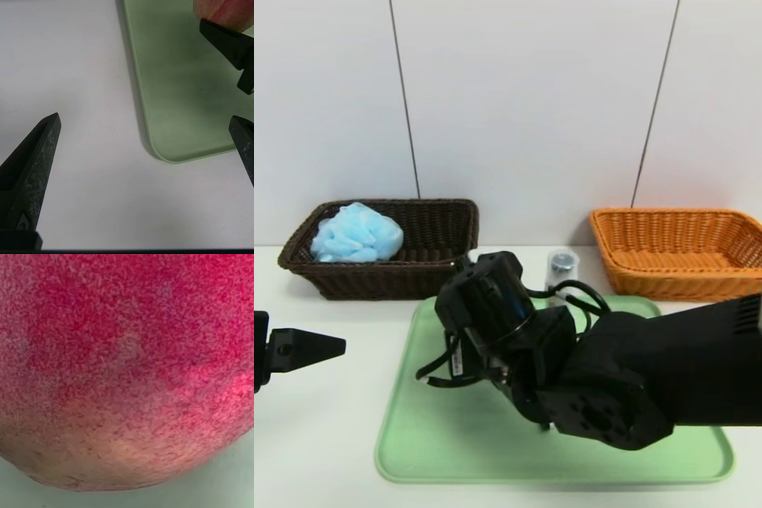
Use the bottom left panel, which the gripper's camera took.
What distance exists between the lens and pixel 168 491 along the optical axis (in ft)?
0.535

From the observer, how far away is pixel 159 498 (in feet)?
0.533

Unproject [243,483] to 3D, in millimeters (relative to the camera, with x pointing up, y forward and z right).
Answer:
(-32, 165, 36)

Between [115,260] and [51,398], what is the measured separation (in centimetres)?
2.5

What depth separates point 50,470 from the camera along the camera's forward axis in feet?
0.316

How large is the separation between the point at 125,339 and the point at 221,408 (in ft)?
0.068

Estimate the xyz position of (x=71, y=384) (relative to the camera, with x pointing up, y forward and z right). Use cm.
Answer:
(-0.1, 8.2, -0.9)

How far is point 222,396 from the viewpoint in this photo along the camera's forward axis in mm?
86

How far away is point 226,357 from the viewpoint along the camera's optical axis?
8.4 centimetres

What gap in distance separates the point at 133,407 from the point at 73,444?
1.3 centimetres

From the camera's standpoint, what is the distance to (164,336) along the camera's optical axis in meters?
0.081

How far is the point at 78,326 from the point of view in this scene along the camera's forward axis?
0.081 meters

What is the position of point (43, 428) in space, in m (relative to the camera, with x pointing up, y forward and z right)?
(-0.008, 0.087, -0.015)

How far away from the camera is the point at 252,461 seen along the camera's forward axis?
167 millimetres

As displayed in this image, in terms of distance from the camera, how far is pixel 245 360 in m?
0.086
